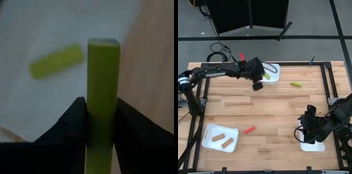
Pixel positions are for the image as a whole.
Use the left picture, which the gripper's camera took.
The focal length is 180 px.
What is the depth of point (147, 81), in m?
0.23
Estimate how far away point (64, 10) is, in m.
0.26
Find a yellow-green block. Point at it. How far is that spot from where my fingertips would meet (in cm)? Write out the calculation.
Where the fingertips would meet: at (100, 107), depth ≈ 11.0 cm
Yellow-green block: at (103, 80), depth ≈ 8.1 cm
Ahead = object depth - fingertip depth = 8.1 - 11.0 = -2.9 cm
Right of the fingertips ≈ -0.2 cm
Down from the fingertips ≈ -1.7 cm
Total distance = √(ahead² + right² + down²) = √((-2.9)² + (-0.2)² + (-1.7)²) = 3.4 cm
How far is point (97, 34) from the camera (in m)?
0.26
